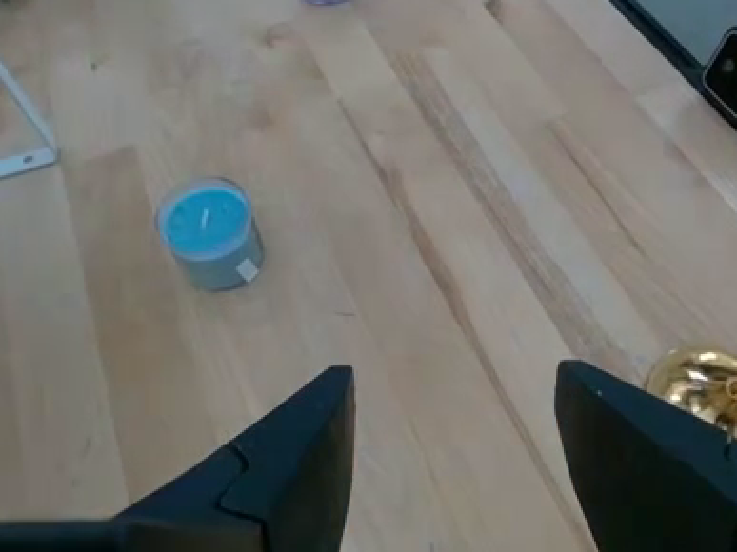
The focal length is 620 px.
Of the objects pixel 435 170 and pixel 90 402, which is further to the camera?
pixel 435 170

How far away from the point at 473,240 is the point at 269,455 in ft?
1.012

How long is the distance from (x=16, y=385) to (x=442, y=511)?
9.28 inches

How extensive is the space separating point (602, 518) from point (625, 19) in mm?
471

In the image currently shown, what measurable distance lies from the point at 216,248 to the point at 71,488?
0.453 ft

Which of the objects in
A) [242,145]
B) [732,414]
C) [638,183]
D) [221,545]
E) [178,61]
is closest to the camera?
[221,545]

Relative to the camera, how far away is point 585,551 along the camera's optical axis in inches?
10.92

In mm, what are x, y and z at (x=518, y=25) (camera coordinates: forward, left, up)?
(465, -115, 191)

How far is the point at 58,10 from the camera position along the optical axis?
0.506 metres

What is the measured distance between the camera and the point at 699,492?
6.3 centimetres

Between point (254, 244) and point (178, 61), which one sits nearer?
point (254, 244)

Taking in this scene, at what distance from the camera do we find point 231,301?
1.168ft

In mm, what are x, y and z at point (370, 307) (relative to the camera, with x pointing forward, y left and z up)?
(349, -1, -18)

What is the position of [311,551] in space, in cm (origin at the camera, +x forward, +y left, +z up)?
(7.5, 0.7, -3.4)

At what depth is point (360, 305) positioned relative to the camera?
13.79 inches

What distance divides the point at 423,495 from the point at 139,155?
0.287 metres

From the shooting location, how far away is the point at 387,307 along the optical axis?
1.143 feet

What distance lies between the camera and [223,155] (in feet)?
1.361

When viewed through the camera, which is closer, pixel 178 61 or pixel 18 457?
pixel 18 457

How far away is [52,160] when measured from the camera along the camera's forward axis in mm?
418

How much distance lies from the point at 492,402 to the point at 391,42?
0.287m

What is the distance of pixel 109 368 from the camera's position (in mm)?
340

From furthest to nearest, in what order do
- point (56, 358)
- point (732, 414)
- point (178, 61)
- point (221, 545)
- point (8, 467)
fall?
point (178, 61)
point (56, 358)
point (8, 467)
point (732, 414)
point (221, 545)
